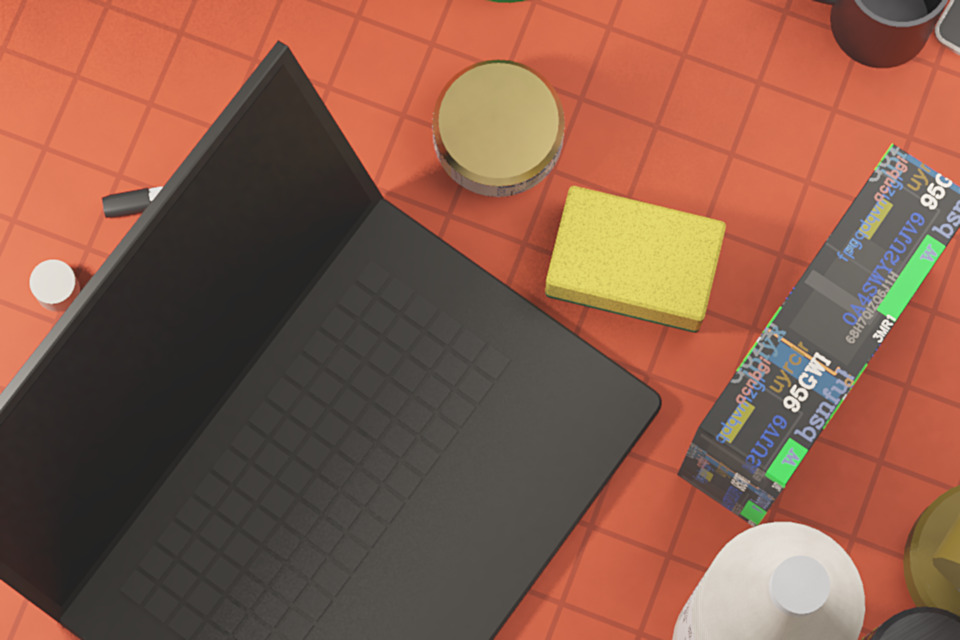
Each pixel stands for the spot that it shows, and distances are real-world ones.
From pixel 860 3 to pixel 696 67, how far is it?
0.129m

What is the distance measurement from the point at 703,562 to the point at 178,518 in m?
0.332

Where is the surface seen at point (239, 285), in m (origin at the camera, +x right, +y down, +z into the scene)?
(-0.147, -0.021, 1.657)

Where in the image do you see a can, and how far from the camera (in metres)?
[498,128], 1.736 metres

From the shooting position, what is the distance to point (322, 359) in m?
1.725

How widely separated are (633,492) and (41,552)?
1.226 ft

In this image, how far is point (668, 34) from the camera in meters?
1.787

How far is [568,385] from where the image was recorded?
172.2 centimetres

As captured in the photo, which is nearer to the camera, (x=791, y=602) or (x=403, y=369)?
(x=791, y=602)

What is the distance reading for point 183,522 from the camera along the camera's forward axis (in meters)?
1.701

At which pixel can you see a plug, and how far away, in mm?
(128, 202), 1749 mm

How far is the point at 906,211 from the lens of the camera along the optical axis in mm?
1586

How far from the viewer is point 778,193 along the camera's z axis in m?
1.763

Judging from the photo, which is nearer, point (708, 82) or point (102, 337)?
point (102, 337)

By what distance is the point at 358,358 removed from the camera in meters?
1.726

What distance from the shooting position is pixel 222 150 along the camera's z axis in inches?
61.51

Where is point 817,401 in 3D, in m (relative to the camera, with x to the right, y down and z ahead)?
(0.195, 0.047, 1.561)

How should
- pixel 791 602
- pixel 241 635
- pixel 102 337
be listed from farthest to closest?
pixel 241 635 → pixel 102 337 → pixel 791 602

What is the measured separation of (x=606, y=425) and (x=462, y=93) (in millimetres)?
233
